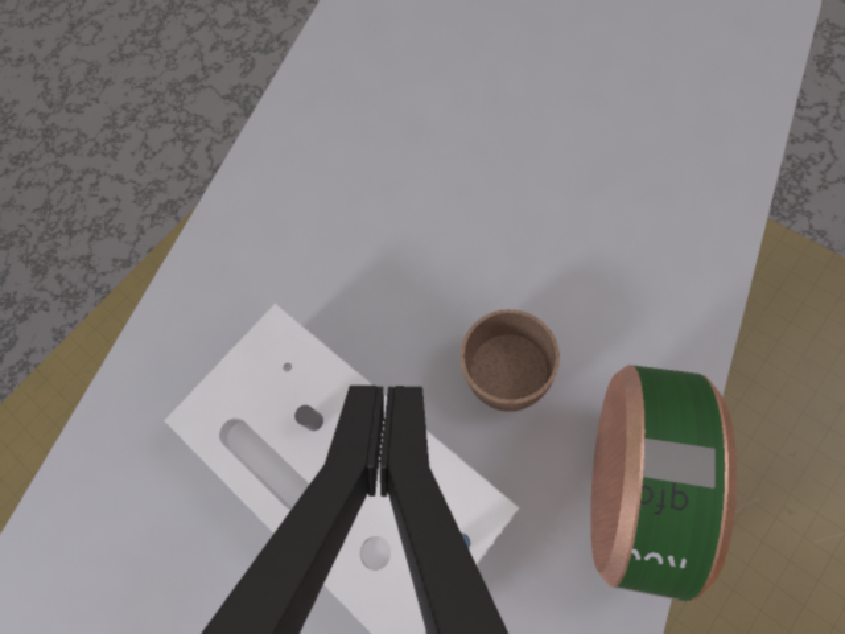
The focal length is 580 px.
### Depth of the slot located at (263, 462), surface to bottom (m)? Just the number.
0.01

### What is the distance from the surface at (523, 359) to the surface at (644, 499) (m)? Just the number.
0.11

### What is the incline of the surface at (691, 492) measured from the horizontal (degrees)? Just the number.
13

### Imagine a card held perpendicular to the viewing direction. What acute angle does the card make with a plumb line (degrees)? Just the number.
68

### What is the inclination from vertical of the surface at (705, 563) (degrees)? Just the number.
47

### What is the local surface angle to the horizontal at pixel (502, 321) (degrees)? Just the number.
87

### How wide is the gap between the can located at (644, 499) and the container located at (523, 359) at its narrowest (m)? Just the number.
0.02

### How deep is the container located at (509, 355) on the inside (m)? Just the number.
0.03

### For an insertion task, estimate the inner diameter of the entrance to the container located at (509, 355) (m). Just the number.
0.04

